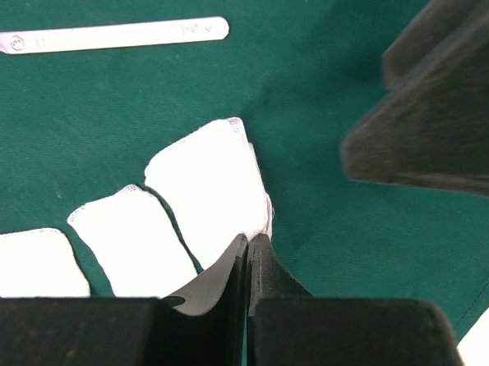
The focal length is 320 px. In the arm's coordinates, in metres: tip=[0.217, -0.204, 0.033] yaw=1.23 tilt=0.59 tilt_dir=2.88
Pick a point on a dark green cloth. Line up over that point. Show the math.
Dark green cloth: at (86, 118)
Going straight down, the gripper lands at: (253, 227)
Gap right in the picture ≈ -0.079 m
Gap up in the picture ≈ 0.056 m
Picture right, in the arm's axes = (cos(yaw), sin(yaw)) = (cos(1.23), sin(1.23)) = (0.334, 0.942)
Picture up, in the arm's axes = (-sin(yaw), cos(yaw)) = (-0.942, 0.334)
Move = gap right * picture right + gap up * picture up = -0.079 * (0.334, 0.942) + 0.056 * (-0.942, 0.334) = (-0.079, -0.056) m
New position = tip + move = (0.217, -0.204) + (-0.079, -0.056) = (0.138, -0.260) m
Distance to move = sqrt((-0.079)^2 + (-0.056)^2) = 0.097 m
Lined up before the move (within 0.02 m)? 0.097 >= 0.02, so no
